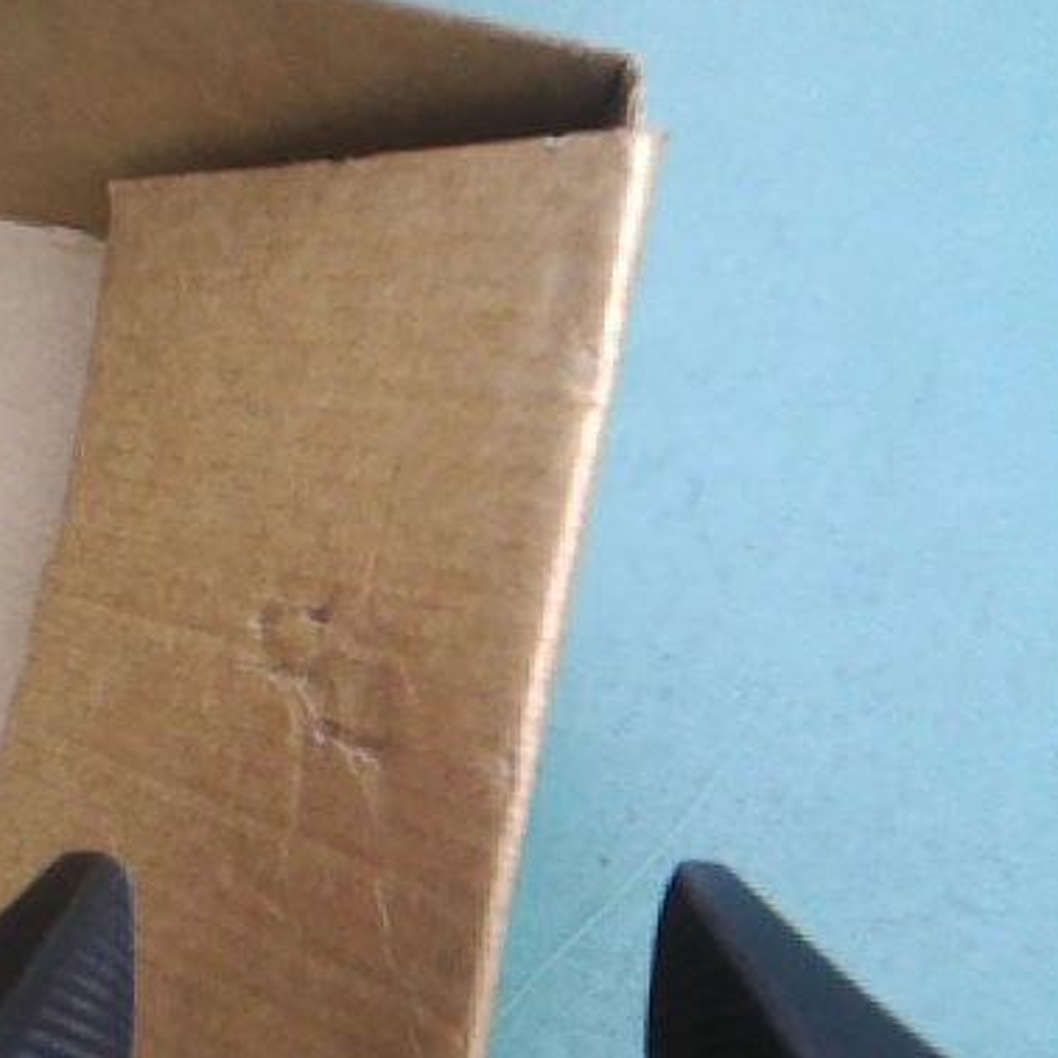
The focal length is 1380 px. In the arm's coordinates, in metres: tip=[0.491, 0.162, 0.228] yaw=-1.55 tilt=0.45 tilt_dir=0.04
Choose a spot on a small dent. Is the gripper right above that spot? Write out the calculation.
Small dent: pixel (326, 675)
Spot straight below the gripper: (387, 892)
Offset right in the picture: about -0.008 m
Offset up in the picture: about 0.026 m
Picture right, in the arm's axes = (cos(yaw), sin(yaw)) = (cos(-1.55), sin(-1.55)) = (0.021, -1.000)
Picture up, in the arm's axes = (-sin(yaw), cos(yaw)) = (1.000, 0.021)
Move = offset right * picture right + offset up * picture up = -0.008 * (0.021, -1.000) + 0.026 * (1.000, 0.021) = (0.026, 0.009) m
Goal = tip + move = (0.491, 0.162) + (0.026, 0.009) = (0.517, 0.171) m
Distance to move = sqrt(0.026^2 + 0.009^2) = 0.028 m
Lined up (within 0.02 m)? 0.028 >= 0.02, so no
